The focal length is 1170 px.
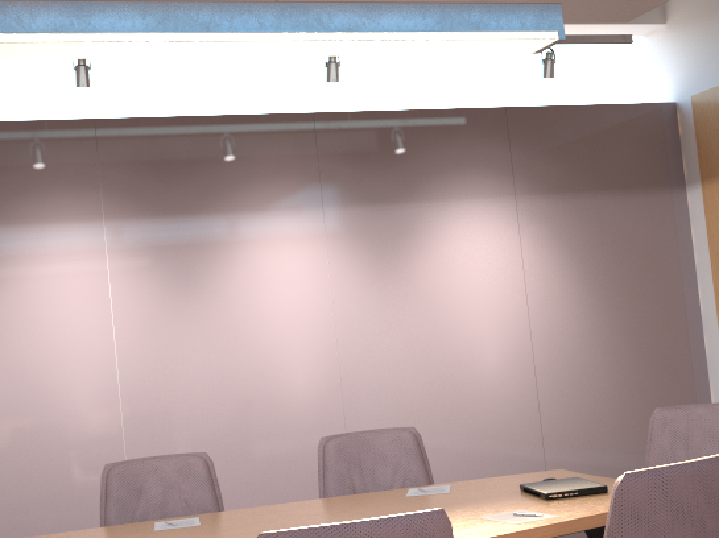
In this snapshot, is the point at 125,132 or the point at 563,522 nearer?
the point at 563,522

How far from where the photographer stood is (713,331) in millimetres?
9288

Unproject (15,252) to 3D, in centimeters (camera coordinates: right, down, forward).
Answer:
(-224, -11, 755)

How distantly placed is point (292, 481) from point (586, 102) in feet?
13.0

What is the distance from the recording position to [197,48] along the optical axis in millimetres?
3936

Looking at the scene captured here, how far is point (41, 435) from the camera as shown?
7.50 meters

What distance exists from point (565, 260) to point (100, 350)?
3592 millimetres

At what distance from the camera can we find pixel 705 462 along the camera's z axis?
3.14 meters

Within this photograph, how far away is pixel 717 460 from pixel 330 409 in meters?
5.20

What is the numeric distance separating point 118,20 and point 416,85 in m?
5.48

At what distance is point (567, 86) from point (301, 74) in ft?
7.47

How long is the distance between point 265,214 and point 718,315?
145 inches

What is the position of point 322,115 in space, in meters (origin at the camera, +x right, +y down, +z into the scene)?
(-0.27, -1.10, 8.42)

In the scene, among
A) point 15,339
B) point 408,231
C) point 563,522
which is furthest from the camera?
point 408,231

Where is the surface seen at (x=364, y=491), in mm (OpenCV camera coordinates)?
(23, 1000, 5254)

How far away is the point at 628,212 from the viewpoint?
365 inches

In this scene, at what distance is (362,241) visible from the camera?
843cm

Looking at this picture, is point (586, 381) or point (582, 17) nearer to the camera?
point (582, 17)

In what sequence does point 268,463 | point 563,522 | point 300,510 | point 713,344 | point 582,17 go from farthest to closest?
point 713,344, point 268,463, point 582,17, point 300,510, point 563,522

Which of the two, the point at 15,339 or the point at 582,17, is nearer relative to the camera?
the point at 582,17

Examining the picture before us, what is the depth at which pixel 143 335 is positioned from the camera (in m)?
7.80

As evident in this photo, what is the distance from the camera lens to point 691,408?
4.96 meters

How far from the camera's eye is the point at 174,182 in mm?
7981
